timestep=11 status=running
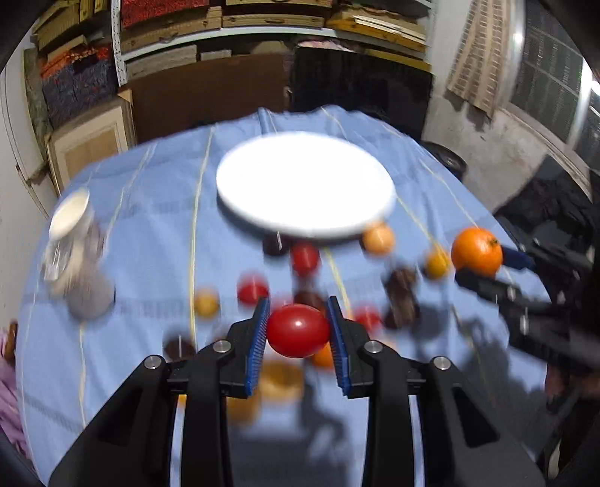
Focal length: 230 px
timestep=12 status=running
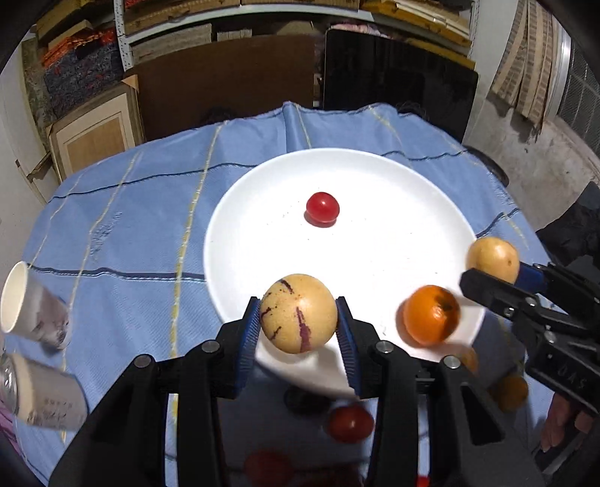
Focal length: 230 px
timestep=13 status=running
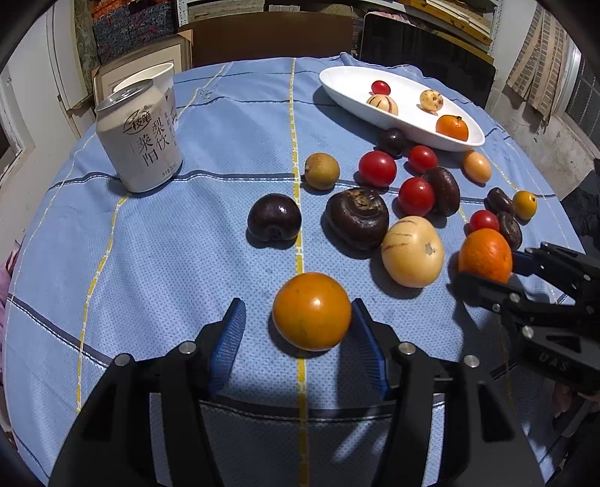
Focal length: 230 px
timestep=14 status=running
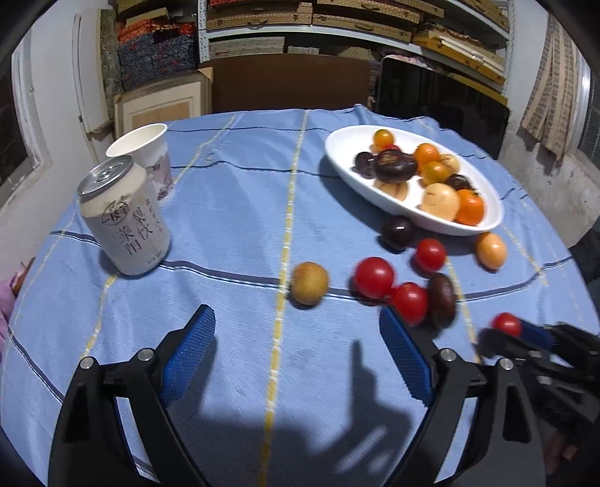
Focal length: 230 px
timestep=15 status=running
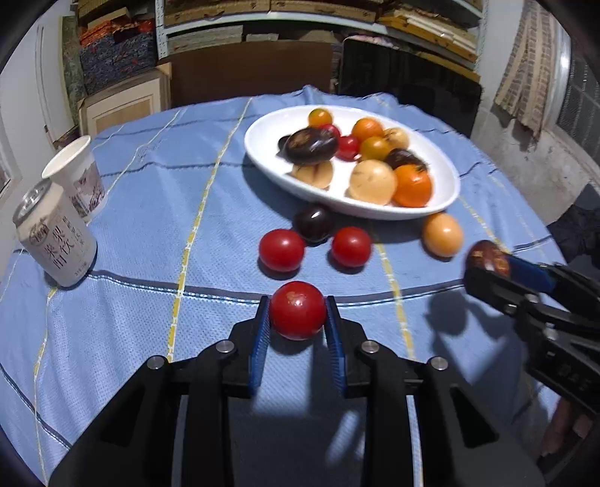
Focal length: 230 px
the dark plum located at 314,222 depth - 0.173 m
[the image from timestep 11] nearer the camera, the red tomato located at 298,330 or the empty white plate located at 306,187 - the red tomato
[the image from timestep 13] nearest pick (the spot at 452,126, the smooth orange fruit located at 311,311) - the smooth orange fruit located at 311,311
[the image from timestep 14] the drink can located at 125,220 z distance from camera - 0.131 m
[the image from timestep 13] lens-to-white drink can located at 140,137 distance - 0.128 m
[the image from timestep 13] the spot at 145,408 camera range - 0.051 m
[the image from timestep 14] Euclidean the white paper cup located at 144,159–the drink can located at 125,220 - 0.085 m
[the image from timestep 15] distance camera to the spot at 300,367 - 0.125 m
